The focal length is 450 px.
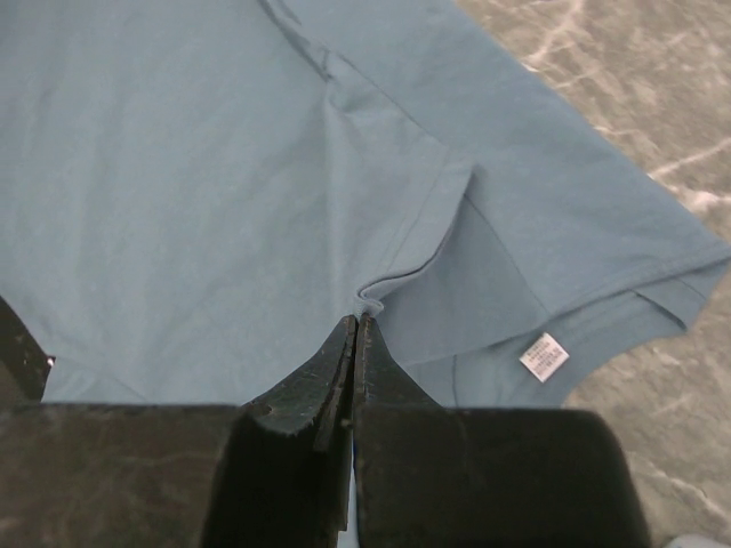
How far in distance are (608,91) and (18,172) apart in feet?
1.449

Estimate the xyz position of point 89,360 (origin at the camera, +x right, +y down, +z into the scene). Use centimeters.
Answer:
(-21.6, 6.7, 33.8)

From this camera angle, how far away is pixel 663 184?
0.287 metres

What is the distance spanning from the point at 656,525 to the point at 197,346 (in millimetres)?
329

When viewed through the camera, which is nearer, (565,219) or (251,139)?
(565,219)

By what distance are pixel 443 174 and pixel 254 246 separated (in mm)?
142

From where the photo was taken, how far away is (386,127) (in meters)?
0.306

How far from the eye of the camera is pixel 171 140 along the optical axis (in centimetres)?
33.5

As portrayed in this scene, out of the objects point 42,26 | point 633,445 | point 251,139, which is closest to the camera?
point 633,445

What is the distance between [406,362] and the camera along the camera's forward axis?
29.7cm

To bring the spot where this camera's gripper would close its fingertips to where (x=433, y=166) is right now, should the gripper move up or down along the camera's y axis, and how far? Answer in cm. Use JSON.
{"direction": "up", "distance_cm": 8.9}

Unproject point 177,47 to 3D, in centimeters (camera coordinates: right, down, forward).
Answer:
(-14.9, -17.0, 33.7)

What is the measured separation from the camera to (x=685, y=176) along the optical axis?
285mm

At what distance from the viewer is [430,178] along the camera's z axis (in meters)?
0.296

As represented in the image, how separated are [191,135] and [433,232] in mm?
196

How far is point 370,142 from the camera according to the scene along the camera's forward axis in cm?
30.4

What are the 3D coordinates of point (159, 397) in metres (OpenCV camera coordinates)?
(-0.159, 0.093, 0.330)

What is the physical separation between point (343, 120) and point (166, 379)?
0.227m

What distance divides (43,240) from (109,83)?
132 mm

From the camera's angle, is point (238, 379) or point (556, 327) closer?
point (556, 327)

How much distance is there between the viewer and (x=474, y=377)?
29.9 cm

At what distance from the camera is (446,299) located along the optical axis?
300 mm

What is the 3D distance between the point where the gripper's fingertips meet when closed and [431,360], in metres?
0.160

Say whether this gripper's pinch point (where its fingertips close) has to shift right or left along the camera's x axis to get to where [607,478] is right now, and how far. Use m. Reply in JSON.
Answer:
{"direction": "right", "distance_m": 0.021}

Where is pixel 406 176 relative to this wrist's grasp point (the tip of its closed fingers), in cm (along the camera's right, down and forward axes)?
(2.6, -8.2, 14.9)

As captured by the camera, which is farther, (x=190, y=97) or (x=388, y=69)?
(x=190, y=97)

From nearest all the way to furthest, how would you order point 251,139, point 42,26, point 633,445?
1. point 633,445
2. point 251,139
3. point 42,26
